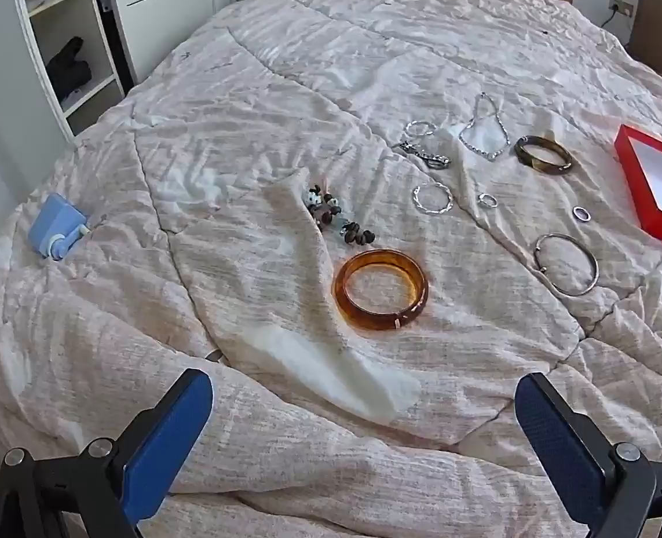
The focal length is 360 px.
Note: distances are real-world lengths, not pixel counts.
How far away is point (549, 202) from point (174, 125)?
1.691 feet

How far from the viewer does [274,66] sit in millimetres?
614

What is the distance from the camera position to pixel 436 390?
0.216 meters

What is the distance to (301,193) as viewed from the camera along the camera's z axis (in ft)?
1.151

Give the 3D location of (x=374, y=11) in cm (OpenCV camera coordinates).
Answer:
(11.1, -76.9, 86.0)

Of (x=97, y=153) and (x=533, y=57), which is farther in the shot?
(x=533, y=57)

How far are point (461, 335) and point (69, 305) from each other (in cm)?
34.8

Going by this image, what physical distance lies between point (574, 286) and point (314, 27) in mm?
855

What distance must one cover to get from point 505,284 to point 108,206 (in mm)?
466

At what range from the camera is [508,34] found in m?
0.736

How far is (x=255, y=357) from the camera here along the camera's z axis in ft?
0.812

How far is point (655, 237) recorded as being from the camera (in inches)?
10.75

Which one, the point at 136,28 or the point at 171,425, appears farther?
the point at 136,28

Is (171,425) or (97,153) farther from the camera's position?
(97,153)

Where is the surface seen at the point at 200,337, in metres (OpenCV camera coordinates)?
(-0.104, 0.054, 0.267)

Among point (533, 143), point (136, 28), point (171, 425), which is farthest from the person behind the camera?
point (136, 28)

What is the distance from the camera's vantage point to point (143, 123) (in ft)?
1.679

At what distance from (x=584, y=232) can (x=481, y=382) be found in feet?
0.668

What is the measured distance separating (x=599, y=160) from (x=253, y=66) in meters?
0.647

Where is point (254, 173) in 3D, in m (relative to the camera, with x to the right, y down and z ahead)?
(-0.085, -0.104, 0.376)

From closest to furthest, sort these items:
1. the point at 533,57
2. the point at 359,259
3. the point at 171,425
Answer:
the point at 171,425 < the point at 359,259 < the point at 533,57

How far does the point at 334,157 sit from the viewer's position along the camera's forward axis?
0.373 metres

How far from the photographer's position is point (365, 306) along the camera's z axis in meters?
0.279
